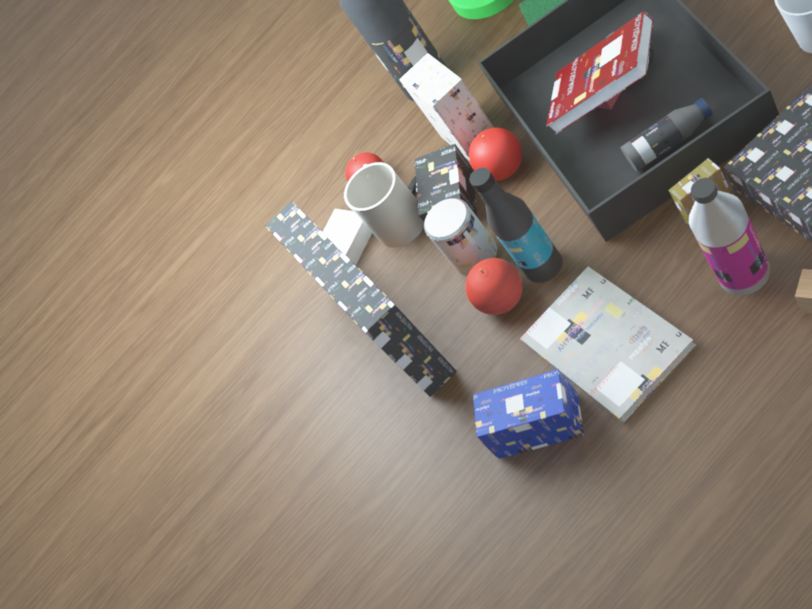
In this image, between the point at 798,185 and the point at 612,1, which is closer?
the point at 798,185

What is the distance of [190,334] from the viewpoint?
2087 mm

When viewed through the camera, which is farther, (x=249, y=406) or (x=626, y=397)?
(x=249, y=406)

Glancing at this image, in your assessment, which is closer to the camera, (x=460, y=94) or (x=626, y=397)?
(x=626, y=397)

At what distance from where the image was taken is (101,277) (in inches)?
89.70

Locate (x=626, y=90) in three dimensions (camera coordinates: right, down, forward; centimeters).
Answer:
(34.4, -33.4, 190.2)

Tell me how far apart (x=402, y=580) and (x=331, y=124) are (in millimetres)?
895

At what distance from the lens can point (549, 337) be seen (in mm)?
1719

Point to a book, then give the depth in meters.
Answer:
(601, 72), 1.807 meters

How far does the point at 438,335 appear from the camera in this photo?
1.834 meters

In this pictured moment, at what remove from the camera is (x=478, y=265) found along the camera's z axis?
1.771m

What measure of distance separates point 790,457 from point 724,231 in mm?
288

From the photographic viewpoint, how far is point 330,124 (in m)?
2.194

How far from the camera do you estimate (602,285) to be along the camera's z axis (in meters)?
1.722

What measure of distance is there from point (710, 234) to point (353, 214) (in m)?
0.670

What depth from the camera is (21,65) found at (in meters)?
2.804

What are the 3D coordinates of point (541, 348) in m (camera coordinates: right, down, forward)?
(0.191, 0.062, 1.715)

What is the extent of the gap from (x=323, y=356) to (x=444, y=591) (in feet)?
1.526
